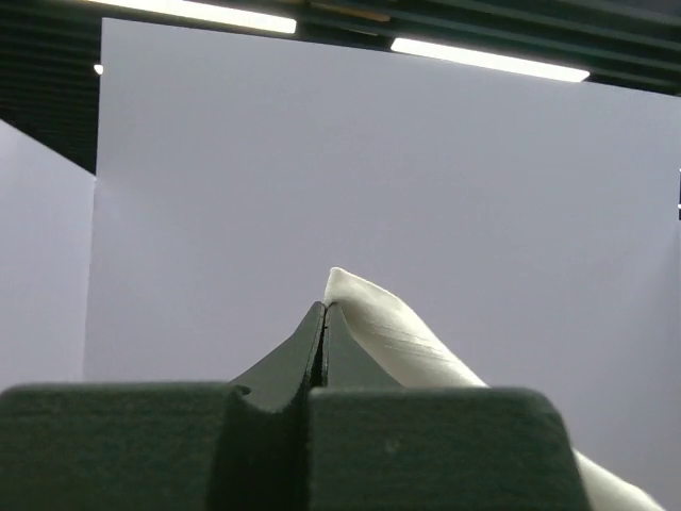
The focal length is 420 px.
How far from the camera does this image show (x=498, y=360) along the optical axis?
0.827m

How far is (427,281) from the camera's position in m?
0.809

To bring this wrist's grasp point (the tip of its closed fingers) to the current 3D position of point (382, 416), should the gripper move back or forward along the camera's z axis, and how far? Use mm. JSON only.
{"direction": "back", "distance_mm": 117}

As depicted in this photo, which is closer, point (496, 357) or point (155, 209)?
point (155, 209)

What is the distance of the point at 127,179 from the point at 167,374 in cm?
35.2

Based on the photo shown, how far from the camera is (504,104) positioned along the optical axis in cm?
85.1

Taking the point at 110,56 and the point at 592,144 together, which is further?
the point at 592,144

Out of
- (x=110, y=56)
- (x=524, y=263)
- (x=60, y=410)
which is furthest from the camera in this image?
(x=524, y=263)

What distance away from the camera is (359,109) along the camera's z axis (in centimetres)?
80.1

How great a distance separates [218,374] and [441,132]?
0.626 m

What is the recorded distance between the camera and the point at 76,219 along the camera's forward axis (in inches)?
28.80

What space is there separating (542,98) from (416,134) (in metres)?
0.291

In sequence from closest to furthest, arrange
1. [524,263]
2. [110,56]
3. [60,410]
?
[60,410], [110,56], [524,263]

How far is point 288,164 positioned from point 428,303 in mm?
375

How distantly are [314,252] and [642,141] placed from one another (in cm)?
75.7

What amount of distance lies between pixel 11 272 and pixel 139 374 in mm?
256

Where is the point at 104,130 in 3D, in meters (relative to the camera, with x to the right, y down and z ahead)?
(-0.420, -0.229, 0.726)

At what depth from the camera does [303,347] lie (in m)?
0.102

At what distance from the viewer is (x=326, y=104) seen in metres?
0.791

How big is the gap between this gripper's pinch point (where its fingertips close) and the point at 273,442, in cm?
10.1

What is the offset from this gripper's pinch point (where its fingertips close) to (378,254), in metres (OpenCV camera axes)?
(0.073, -0.029, 0.647)

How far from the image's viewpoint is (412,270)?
2.642 feet

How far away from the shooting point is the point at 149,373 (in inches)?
28.75

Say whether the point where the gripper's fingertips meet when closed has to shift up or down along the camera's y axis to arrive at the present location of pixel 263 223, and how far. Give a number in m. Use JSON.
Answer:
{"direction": "up", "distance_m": 0.088}

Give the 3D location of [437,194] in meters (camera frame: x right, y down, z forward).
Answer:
(0.186, -0.131, 0.821)

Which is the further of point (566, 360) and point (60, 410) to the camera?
point (566, 360)

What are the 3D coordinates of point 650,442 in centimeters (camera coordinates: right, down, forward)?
(65.4, 38.6, 87.7)
